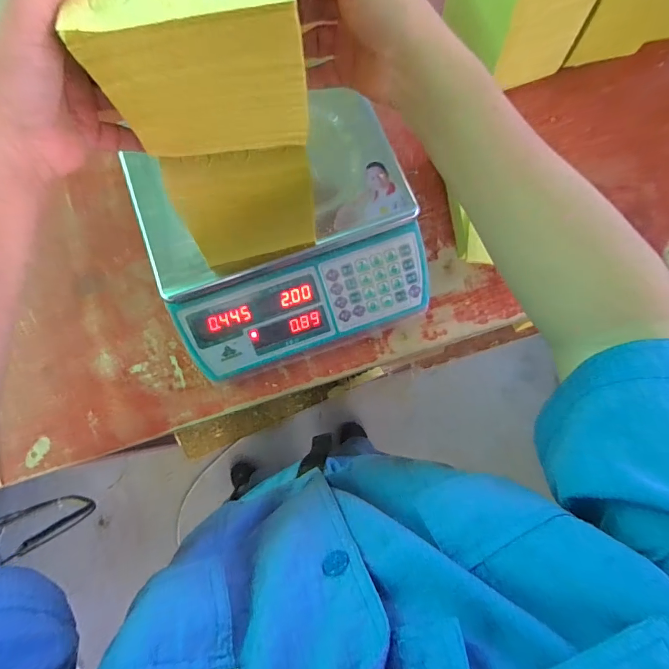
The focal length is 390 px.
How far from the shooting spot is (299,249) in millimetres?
433

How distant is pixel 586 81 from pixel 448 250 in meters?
0.340

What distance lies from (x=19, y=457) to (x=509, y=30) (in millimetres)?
809

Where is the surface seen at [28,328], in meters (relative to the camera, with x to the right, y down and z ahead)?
(-0.399, -0.008, 0.511)

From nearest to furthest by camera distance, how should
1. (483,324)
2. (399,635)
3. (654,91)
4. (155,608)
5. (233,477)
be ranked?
1. (399,635)
2. (155,608)
3. (483,324)
4. (654,91)
5. (233,477)

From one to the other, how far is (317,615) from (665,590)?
0.157 metres

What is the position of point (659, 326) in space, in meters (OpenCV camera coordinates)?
(0.208, -0.005, 0.251)

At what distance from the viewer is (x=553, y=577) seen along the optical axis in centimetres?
18.7

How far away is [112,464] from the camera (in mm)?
1268

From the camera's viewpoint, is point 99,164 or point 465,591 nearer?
point 465,591

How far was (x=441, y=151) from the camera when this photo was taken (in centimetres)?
28.1

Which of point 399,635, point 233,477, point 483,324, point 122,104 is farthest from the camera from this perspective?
point 233,477

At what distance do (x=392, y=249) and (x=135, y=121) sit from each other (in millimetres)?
286

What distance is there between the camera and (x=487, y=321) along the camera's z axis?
51.4cm

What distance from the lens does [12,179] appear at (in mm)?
207

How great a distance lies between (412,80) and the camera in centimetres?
26.1

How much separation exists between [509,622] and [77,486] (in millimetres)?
1401

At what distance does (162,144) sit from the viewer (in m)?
0.275

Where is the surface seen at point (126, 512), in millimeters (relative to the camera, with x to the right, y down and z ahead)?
(-678, 579, 1280)

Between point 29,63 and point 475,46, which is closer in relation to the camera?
point 29,63

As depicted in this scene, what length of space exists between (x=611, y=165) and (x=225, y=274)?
0.553m

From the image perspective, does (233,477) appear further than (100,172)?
Yes

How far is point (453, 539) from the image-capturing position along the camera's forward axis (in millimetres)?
230
